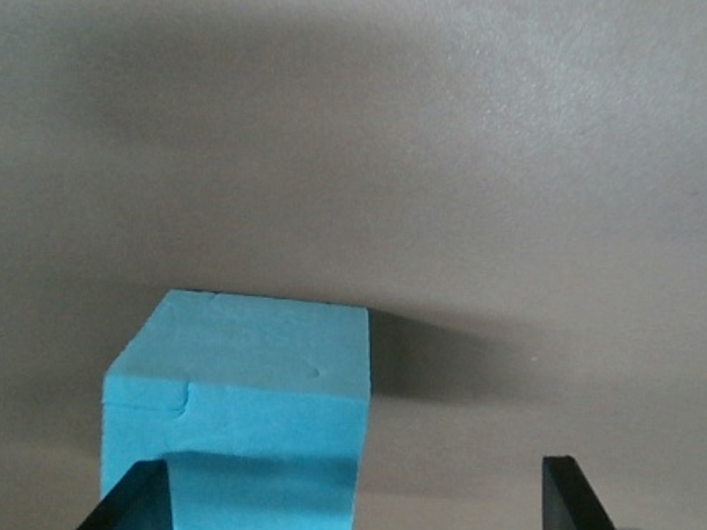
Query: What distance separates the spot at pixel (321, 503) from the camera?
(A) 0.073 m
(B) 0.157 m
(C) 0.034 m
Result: B
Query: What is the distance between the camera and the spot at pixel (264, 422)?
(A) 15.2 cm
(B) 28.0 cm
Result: A
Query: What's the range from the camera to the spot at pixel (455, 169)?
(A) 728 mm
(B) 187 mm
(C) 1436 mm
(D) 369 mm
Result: B
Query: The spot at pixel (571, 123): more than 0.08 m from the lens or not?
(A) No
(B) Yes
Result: B
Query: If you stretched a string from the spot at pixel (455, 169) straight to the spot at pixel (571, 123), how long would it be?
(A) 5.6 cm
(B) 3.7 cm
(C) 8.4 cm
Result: B
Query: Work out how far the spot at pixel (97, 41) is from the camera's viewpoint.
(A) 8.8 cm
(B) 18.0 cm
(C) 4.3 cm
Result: B
